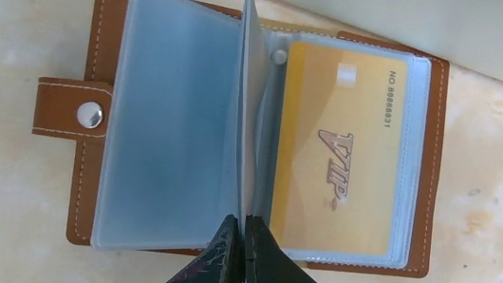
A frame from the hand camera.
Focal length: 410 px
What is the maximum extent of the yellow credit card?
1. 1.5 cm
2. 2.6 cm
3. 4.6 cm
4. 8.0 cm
4.
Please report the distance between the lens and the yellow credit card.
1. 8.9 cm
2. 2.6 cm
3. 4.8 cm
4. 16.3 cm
4.
